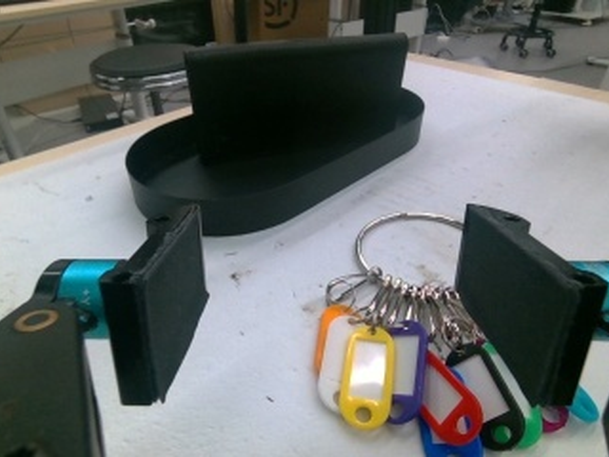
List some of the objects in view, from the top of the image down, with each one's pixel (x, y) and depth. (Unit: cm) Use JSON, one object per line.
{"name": "office chair", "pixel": [522, 33], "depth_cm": 314.1}
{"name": "black round stool", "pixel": [153, 69], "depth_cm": 105.2}
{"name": "black oval tray", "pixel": [141, 179], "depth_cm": 33.3}

